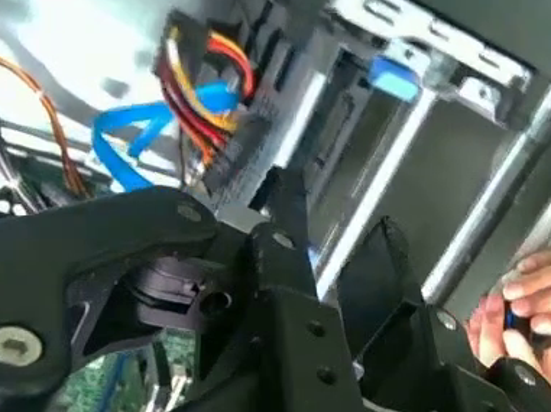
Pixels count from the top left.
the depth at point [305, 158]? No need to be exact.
21 cm
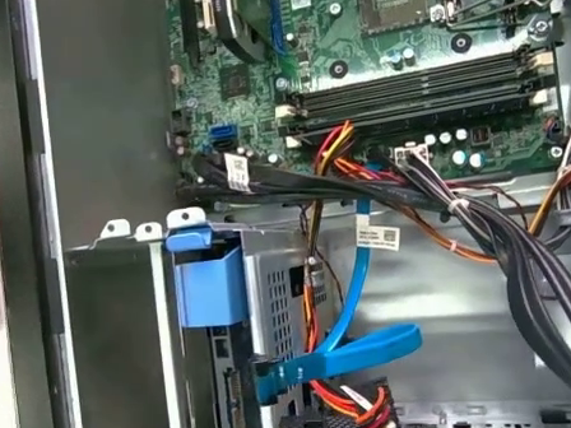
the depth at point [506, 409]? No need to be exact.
31 cm
